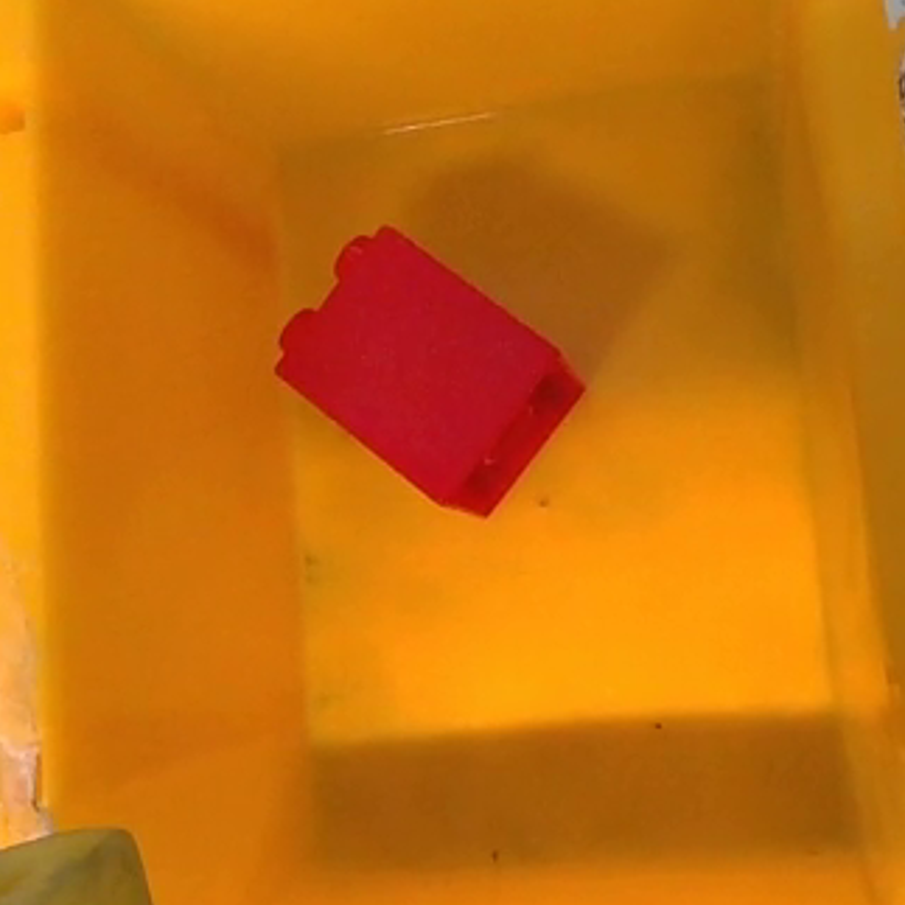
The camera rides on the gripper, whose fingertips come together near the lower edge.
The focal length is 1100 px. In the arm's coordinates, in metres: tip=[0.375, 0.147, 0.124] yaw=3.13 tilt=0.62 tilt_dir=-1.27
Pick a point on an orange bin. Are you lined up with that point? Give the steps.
Orange bin: pixel (595, 769)
Where the gripper would land, going straight down: (672, 743)
Gap right in the image ≈ -0.014 m
Gap up in the image ≈ -0.005 m
Image right, in the arm's axes = (cos(yaw), sin(yaw)) = (cos(3.13), sin(3.13)) = (-1.000, 0.012)
Image up, in the arm's axes = (-sin(yaw), cos(yaw)) = (-0.012, -1.000)
Move = gap right × image right + gap up × image up = -0.014 × (-1.000, 0.012) + (-0.005) × (-0.012, -1.000) = (0.014, 0.005) m
New position = tip + move = (0.375, 0.147) + (0.014, 0.005) = (0.389, 0.152) m
Distance to move = √(0.014² + 0.005²) = 0.015 m
Lined up (within 0.02 m)? 0.015 < 0.02, so yes
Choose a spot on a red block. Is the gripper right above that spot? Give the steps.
Red block: pixel (407, 360)
Where the gripper would land, going straight down: (672, 743)
Gap right in the image ≈ -0.038 m
Gap up in the image ≈ 0.065 m
Image right, in the arm's axes = (cos(yaw), sin(yaw)) = (cos(3.13), sin(3.13)) = (-1.000, 0.012)
Image up, in the arm's axes = (-sin(yaw), cos(yaw)) = (-0.012, -1.000)
Move = gap right × image right + gap up × image up = -0.038 × (-1.000, 0.012) + 0.065 × (-0.012, -1.000) = (0.037, -0.065) m
New position = tip + move = (0.375, 0.147) + (0.037, -0.065) = (0.412, 0.082) m
Distance to move = √(0.037² + (-0.065)²) = 0.075 m
Lined up (within 0.02 m)? 0.075 ≥ 0.02, so no
